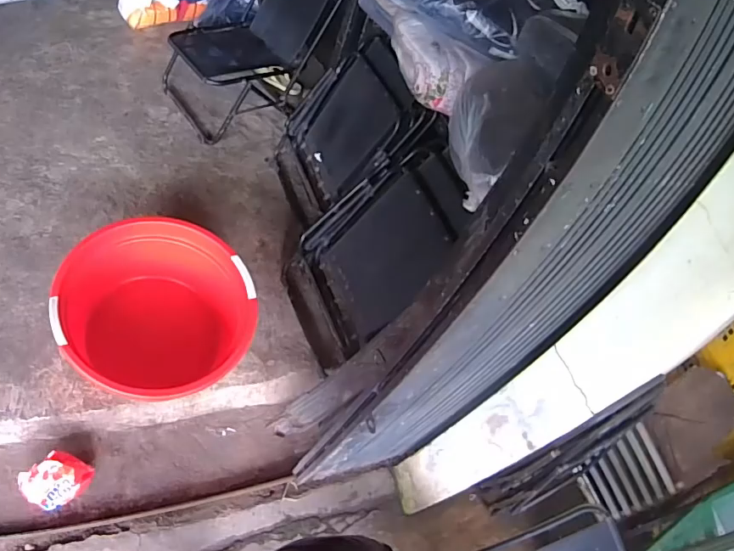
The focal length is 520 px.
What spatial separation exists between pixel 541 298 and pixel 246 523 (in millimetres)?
980

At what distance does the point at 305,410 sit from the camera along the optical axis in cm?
119.5

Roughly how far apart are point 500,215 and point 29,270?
1.309 metres

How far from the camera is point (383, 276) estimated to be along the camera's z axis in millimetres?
1376

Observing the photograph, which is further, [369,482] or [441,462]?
[369,482]

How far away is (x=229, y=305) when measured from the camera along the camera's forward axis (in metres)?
1.313

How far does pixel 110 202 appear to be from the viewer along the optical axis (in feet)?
4.941

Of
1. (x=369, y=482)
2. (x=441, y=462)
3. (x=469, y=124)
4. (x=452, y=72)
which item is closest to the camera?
(x=469, y=124)

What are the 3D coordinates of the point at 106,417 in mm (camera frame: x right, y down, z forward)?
(-674, 383, 1220)

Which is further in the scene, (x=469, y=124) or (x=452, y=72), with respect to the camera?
(x=452, y=72)

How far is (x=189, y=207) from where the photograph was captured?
5.275 feet

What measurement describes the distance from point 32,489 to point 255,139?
142.9cm

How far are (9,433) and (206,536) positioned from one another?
60.3 cm

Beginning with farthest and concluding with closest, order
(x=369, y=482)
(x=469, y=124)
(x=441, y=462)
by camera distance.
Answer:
(x=369, y=482) > (x=441, y=462) > (x=469, y=124)

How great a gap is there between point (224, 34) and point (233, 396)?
56.73 inches

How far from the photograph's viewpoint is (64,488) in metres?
1.068

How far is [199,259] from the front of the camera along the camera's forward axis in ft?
4.294

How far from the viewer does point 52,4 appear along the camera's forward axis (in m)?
2.048

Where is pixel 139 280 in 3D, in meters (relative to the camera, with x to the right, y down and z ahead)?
(-0.594, 0.012, 1.274)

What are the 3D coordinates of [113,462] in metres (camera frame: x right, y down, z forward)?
(-0.653, 0.509, 1.209)

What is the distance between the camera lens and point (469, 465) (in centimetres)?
122.4

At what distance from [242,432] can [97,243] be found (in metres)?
0.674
